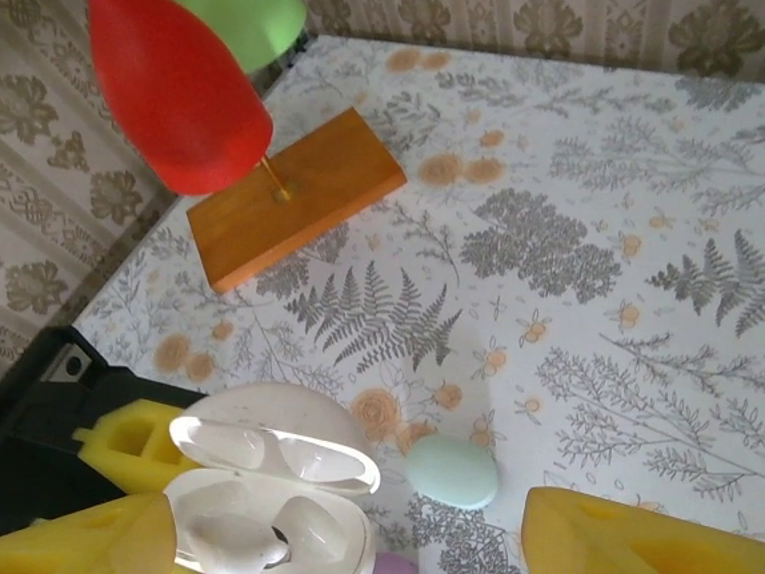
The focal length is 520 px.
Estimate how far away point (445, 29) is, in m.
0.571
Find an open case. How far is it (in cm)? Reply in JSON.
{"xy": [299, 518], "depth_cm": 10.8}
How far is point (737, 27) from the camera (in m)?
0.402
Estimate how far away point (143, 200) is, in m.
0.663
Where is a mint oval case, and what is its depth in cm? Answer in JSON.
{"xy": [452, 472], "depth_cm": 32.6}
